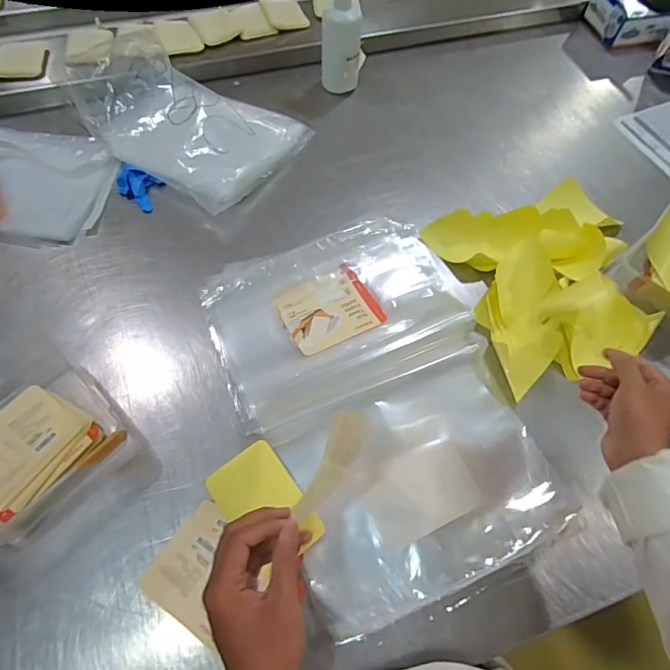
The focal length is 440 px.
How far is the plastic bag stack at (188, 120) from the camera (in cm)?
76.2
